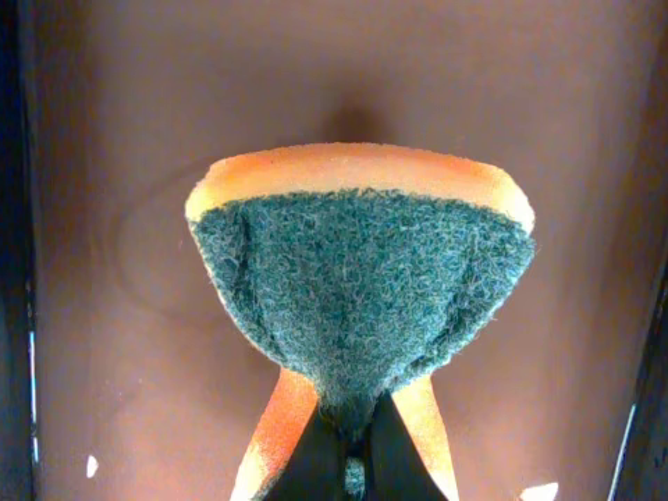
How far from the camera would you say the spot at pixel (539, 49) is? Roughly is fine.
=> ~111 mm
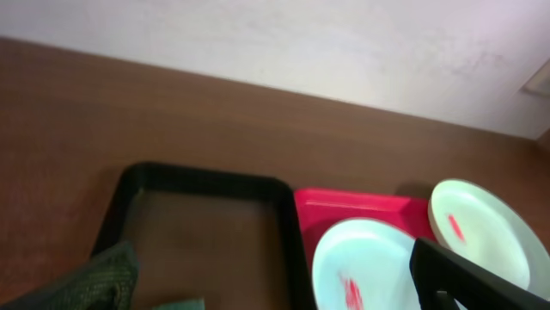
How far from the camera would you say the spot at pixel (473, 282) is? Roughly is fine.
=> ~67 mm
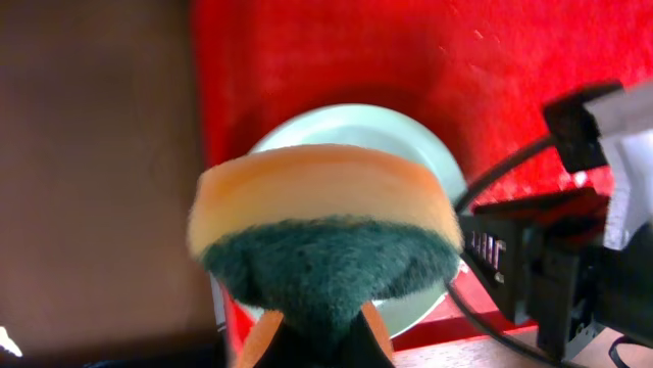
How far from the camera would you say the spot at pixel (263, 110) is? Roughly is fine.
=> ~232 mm
